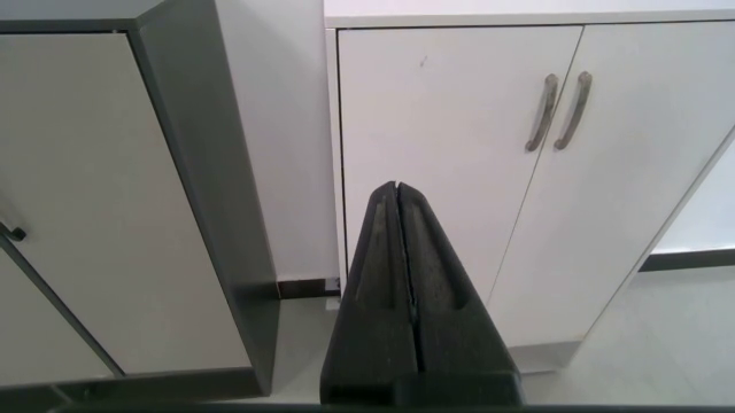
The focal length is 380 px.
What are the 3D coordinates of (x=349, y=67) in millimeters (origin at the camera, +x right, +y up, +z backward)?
(-17, 150, -390)

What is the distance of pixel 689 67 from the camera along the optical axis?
1.354 ft

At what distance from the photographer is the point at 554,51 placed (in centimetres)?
39.4

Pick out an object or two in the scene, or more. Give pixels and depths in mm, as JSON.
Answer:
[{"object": "handles", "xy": [546, 117], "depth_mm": 435}]

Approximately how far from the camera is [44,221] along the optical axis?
0.43m

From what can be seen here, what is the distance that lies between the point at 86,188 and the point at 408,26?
0.38 meters

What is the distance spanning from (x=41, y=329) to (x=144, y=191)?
0.34 meters

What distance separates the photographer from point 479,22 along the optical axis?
0.37 meters

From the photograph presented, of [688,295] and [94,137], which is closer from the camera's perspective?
[94,137]

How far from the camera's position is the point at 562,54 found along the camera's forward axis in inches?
15.59

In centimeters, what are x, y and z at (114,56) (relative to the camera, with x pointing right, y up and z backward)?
(-22.3, 13.8, -33.3)

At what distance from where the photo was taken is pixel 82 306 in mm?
529

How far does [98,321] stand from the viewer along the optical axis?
1.805 feet

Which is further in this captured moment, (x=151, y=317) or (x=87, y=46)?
(x=151, y=317)

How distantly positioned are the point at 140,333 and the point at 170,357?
0.245 feet

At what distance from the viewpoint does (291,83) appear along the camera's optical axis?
0.59 m

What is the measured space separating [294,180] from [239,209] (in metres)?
0.14

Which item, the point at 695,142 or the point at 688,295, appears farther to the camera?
the point at 688,295
